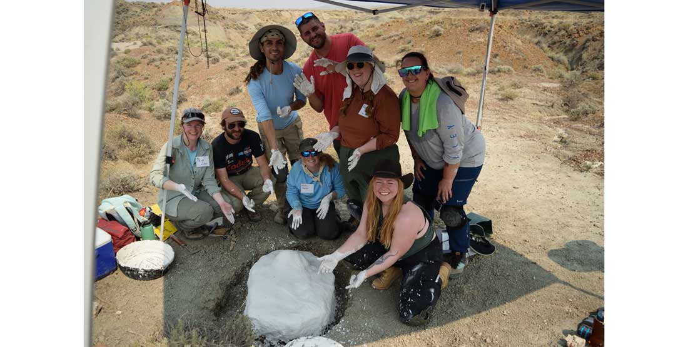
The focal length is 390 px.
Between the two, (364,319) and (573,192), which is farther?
(573,192)

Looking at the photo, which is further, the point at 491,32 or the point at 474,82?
the point at 474,82

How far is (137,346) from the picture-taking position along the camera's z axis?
8.87 feet

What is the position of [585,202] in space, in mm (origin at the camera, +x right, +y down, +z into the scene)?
(3220, 383, 5141)

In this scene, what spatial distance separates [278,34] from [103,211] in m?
2.53

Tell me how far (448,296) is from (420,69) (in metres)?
1.96

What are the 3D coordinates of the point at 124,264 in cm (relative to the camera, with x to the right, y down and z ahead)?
(-200, 83, 351)

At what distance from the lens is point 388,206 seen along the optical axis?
114 inches

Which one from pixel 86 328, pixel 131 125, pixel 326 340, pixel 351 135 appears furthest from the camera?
pixel 131 125

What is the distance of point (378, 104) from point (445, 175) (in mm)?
792

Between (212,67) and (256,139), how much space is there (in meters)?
14.3

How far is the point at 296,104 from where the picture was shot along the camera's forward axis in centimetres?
405

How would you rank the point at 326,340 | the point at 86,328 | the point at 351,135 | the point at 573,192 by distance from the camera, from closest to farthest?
the point at 86,328
the point at 326,340
the point at 351,135
the point at 573,192

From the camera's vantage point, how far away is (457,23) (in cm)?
2347

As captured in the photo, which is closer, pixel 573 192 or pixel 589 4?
pixel 589 4

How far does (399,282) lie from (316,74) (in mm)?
2115

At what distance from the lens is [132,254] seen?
11.8 feet

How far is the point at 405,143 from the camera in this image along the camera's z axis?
7801mm

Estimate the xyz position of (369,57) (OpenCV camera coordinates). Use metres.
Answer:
(0.19, -0.89, 2.96)

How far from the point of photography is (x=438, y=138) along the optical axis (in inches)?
121

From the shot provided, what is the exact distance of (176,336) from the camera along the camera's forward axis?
270 cm

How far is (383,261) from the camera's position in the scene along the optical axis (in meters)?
2.99

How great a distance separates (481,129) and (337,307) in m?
6.22
